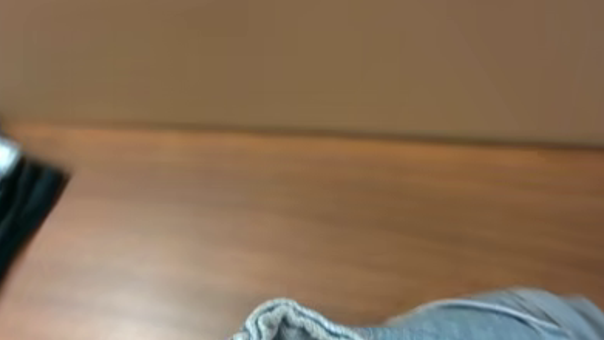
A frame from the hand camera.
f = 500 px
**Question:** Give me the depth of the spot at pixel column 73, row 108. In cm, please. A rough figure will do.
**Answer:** 61

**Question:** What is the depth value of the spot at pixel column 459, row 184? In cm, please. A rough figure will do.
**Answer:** 48

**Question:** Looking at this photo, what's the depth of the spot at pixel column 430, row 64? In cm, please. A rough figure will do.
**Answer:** 42

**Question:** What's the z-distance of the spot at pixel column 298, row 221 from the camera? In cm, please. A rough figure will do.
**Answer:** 50

